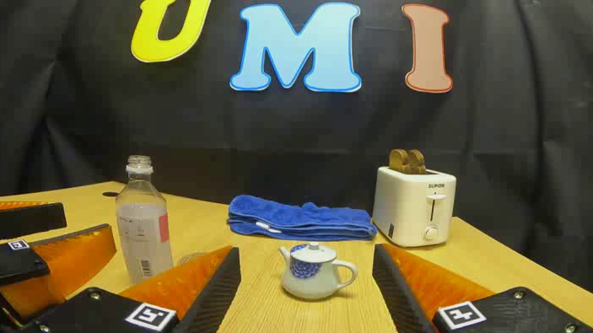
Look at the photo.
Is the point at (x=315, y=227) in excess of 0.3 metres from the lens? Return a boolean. True
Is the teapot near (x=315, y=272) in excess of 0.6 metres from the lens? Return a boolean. False
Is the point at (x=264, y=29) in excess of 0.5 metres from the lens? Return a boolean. True
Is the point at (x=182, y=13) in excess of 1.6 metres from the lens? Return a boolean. False
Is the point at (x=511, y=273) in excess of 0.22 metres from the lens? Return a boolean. True
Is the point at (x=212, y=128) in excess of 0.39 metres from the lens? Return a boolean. True
